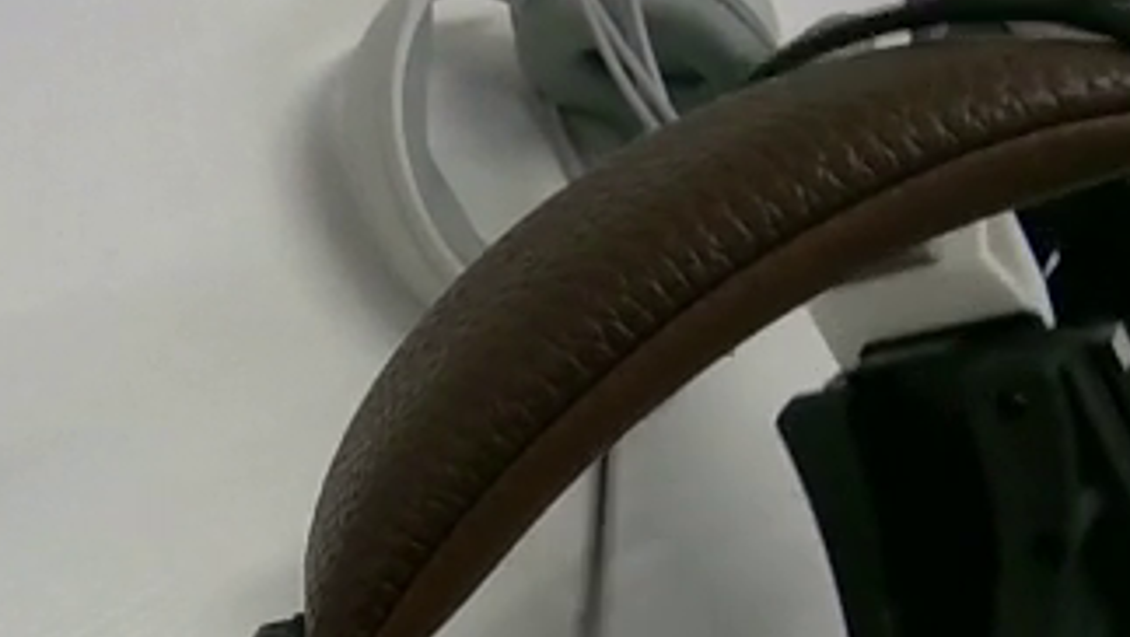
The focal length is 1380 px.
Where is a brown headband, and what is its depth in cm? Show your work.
Pixel: (813, 176)
Edges: (308, 557), (1065, 41)
Apparent size = sqrt((1065 - 308)^2 + (557 - 41)^2) = 916 px
Real size ≈ 7.0 cm
Distance = focal length * real size / apparent size = 1380 * 7.0 / 916 = 10.5 cm
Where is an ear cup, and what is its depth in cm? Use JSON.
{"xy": [715, 43], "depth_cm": 51.3}
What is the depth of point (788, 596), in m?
0.518
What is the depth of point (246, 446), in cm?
46.0
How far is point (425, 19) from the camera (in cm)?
48.9
